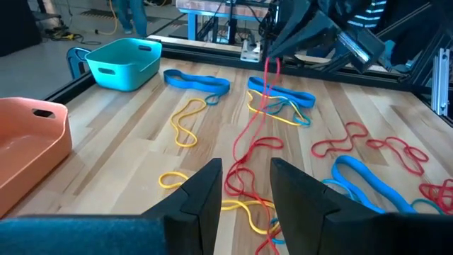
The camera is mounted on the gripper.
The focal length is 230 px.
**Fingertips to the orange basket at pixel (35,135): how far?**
Distance from the claw tips to the orange basket is estimated at 13.5 inches.

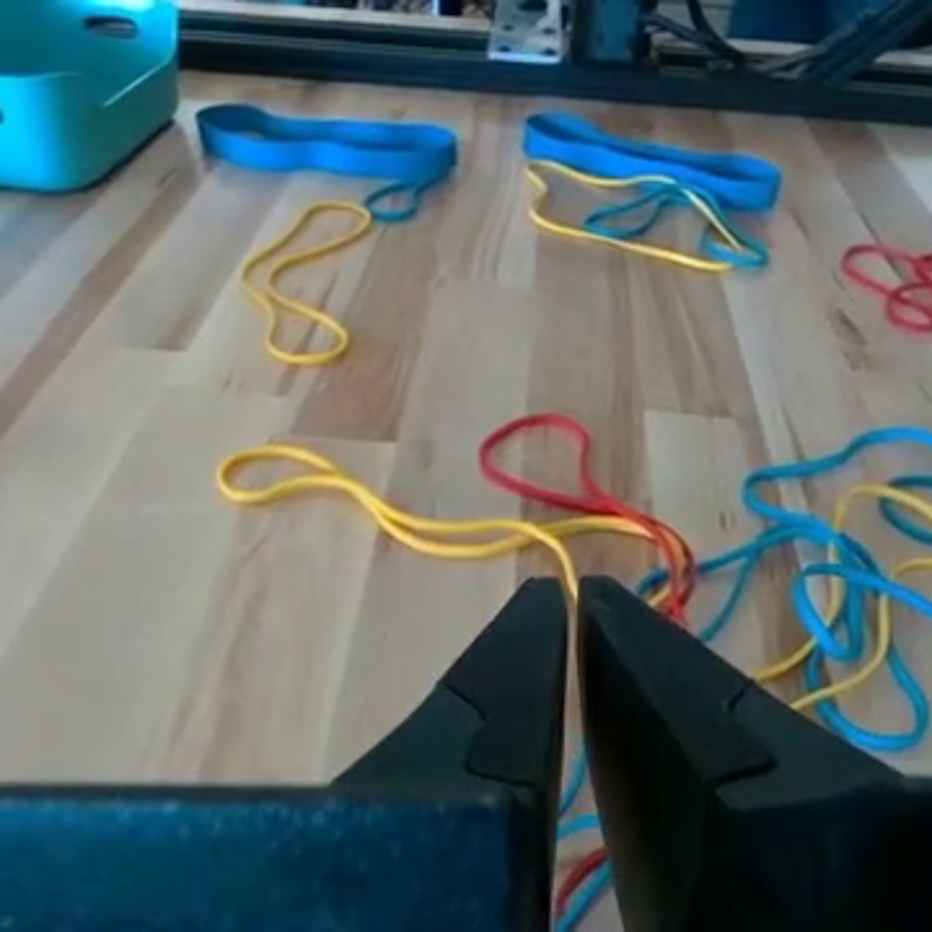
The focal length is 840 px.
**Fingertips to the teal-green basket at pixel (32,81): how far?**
Distance from the claw tips to the teal-green basket is estimated at 15.8 inches.

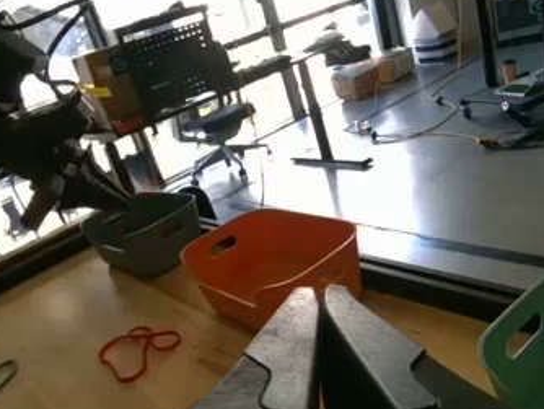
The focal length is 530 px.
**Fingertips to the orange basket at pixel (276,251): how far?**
Distance from the claw tips to the orange basket is estimated at 16.0 inches.

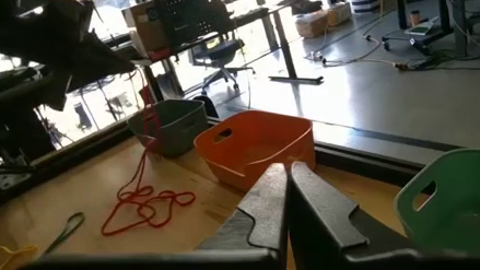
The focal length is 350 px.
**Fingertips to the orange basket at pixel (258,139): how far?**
Distance from the claw tips to the orange basket is estimated at 16.0 inches.

